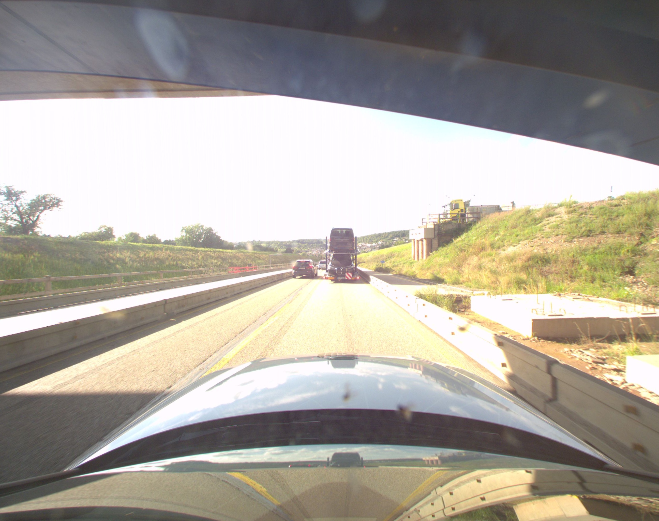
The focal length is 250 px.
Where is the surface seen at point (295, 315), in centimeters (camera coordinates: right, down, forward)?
(-110, 159, 699)

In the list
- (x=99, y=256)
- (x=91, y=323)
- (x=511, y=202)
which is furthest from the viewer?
(x=99, y=256)

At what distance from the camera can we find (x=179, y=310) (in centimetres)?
724

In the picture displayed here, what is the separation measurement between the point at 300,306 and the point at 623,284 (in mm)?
13527

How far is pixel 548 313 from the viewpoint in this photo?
21.7ft

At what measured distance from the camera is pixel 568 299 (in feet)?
26.6

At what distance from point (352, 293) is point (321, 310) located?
3.88 meters

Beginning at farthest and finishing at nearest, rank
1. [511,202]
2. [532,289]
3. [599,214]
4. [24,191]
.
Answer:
[24,191], [511,202], [599,214], [532,289]

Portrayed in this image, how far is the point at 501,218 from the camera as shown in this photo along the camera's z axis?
23533 mm

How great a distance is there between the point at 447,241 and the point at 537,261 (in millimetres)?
16057

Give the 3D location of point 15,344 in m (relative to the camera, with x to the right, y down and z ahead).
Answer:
(-4.69, 1.24, 3.63)

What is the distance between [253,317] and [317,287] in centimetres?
736

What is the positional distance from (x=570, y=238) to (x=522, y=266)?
3.70 m

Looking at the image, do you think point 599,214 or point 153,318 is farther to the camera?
point 599,214

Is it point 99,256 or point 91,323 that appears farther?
point 99,256

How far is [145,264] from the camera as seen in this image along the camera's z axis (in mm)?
56403

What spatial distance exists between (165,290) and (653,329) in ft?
69.8

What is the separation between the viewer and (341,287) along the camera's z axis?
13698mm

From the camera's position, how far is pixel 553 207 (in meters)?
19.0

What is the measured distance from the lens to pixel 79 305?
1037 cm

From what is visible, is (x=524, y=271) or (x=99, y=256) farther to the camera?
(x=99, y=256)

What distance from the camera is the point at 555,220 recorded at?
1697cm

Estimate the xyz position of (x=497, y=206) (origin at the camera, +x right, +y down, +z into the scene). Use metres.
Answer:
(22.40, -7.13, 33.79)
